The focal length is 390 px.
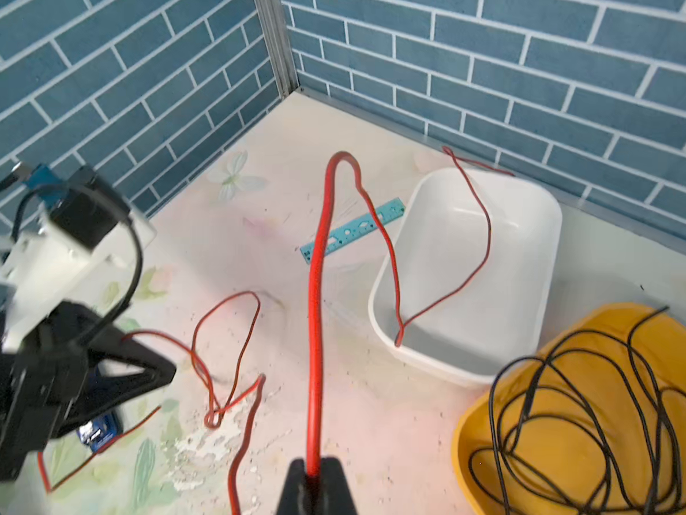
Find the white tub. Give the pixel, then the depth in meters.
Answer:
(527, 254), 0.506 meters

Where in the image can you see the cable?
(314, 312)

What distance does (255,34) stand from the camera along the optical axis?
70.4 cm

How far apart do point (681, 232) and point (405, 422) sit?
40.6cm

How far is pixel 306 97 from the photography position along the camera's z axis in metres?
0.742

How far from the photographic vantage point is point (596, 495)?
14.50 inches

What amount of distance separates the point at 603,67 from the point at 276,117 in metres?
0.491

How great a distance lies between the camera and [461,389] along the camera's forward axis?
0.430m

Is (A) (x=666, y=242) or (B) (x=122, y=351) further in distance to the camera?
(A) (x=666, y=242)

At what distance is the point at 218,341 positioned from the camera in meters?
0.490

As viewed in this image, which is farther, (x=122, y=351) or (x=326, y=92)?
(x=326, y=92)

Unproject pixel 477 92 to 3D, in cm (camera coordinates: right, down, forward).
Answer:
(18.4, -21.4, 55.9)

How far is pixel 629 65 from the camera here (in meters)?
0.427

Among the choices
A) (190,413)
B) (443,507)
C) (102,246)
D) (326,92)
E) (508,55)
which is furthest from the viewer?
(326,92)

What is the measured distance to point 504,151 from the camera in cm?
59.8

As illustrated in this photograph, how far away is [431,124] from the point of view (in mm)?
653

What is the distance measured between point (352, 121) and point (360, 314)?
34.9 centimetres

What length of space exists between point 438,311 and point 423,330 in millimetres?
29

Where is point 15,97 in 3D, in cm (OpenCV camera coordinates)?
(-41.0, -18.7, 45.3)
